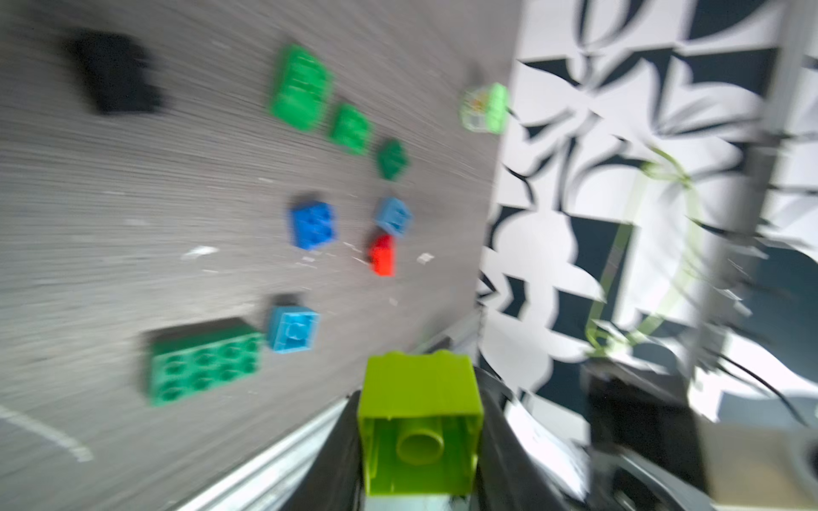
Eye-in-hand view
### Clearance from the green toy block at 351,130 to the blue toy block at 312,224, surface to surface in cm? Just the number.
5.2

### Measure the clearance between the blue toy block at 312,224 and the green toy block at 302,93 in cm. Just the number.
5.7

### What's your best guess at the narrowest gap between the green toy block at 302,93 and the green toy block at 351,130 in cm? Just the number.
2.4

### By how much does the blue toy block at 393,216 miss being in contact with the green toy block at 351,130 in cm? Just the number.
5.7

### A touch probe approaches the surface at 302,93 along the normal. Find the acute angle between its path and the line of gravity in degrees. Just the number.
5

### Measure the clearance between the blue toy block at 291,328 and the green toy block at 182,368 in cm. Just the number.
1.6

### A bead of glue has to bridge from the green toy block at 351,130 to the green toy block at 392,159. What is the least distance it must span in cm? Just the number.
1.3

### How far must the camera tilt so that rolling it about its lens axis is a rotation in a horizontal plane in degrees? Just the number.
58

